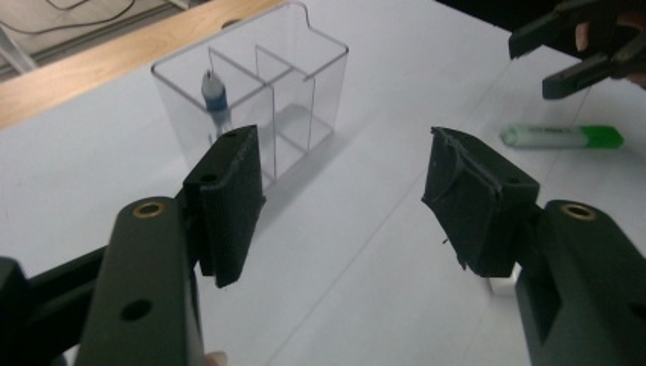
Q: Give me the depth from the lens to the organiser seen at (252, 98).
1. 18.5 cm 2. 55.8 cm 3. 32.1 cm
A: 1.
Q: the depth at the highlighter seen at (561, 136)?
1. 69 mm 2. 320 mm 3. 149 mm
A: 2.
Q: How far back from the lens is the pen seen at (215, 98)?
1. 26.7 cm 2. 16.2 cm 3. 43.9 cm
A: 2.
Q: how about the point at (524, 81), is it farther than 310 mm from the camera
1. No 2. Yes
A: 2.
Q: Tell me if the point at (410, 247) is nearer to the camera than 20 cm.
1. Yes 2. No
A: 2.
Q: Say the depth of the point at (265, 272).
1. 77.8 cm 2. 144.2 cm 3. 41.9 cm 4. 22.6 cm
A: 4.
